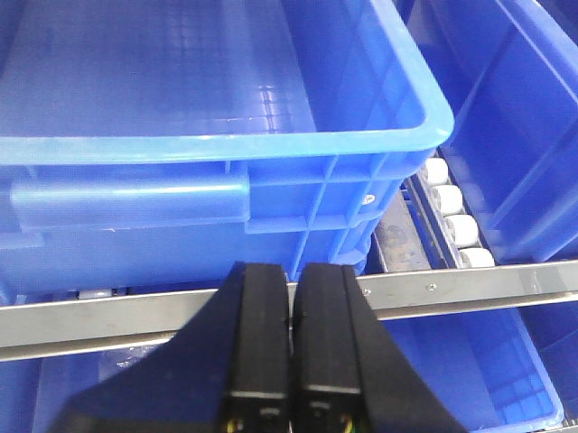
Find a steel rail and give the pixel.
(470, 286)

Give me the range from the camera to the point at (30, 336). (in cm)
31.4 cm

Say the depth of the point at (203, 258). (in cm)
28.8 cm

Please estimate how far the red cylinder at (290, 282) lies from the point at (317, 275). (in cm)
No red cylinder in view, so I can't say.

